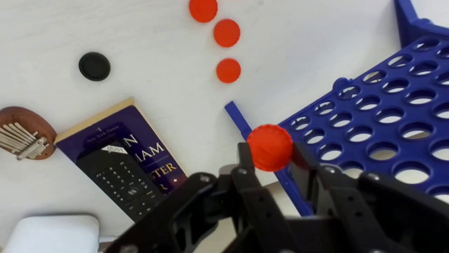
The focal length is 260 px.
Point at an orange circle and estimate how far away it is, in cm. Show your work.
Pixel: (269, 147)
Endpoints: (264, 124), (278, 170)
Size in pixels = sqrt((278 - 264)**2 + (170 - 124)**2) = 48 px
Actual size ~ 3.1 cm
Distance = focal length * actual size / size in pixels = 260 * 3.1 / 48 = 16.8 cm
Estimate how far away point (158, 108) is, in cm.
33.1
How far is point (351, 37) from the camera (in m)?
0.347
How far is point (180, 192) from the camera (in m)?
0.109
